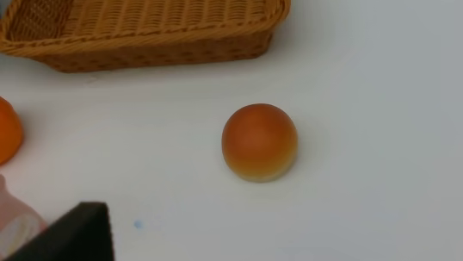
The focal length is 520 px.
How wide does the hand have to open to take the peach-like fruit in inches? 2.5 inches wide.
What depth would a depth sensor at the camera report for the peach-like fruit in inches? The depth is 16.4 inches.
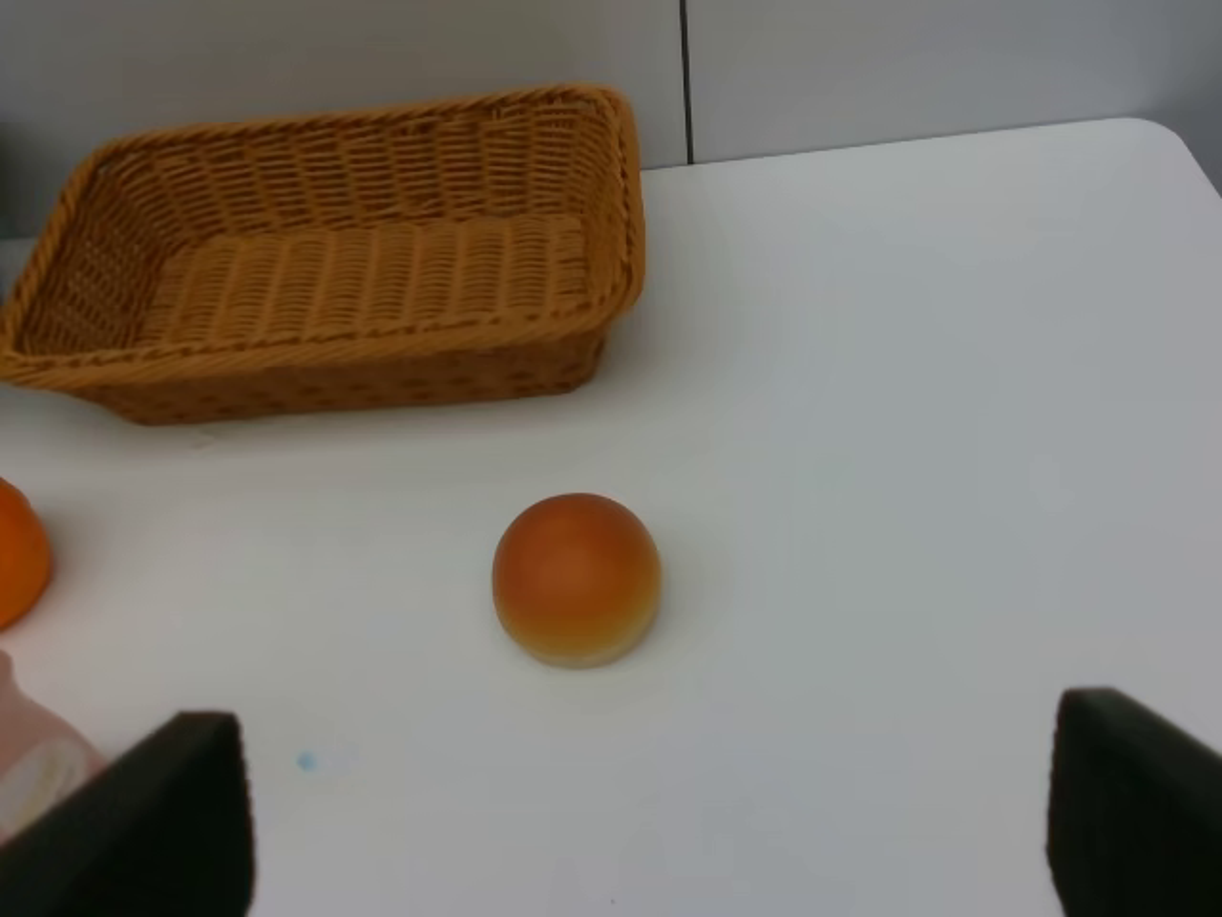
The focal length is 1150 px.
What depth would a depth sensor at the camera report for the peach-like fruit in inches? The depth is 16.4 inches.
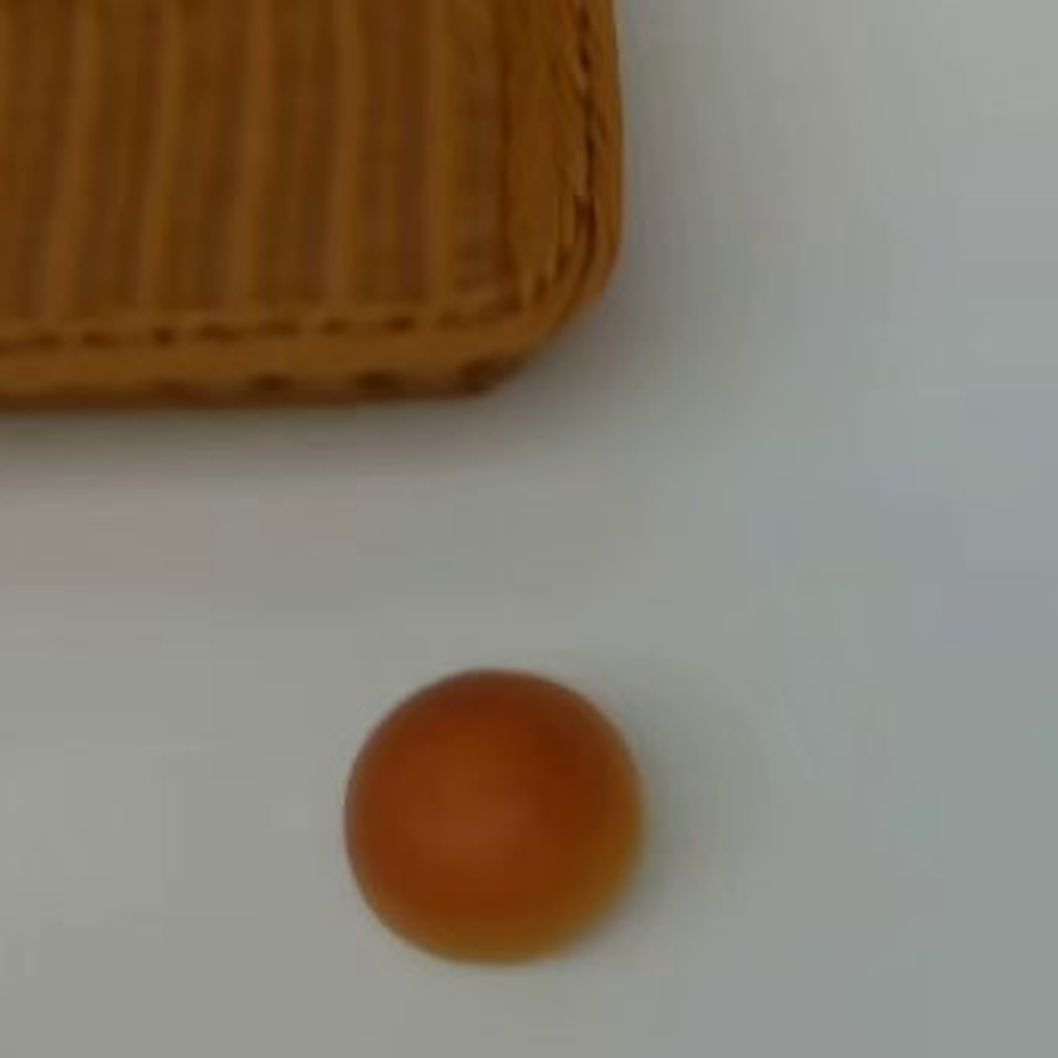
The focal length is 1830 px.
What depth would a depth sensor at the camera report for the peach in inches? The depth is 15.0 inches.
